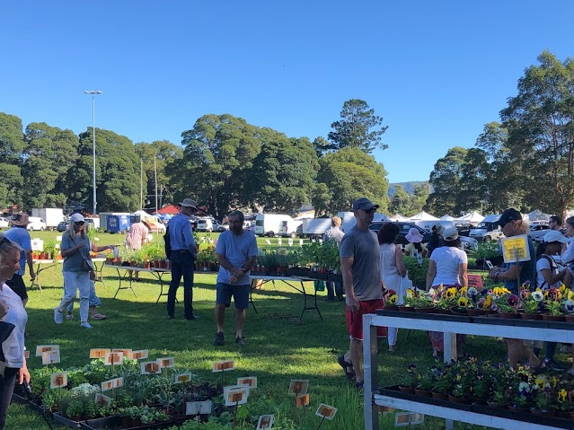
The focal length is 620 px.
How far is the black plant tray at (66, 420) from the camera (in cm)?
492.6
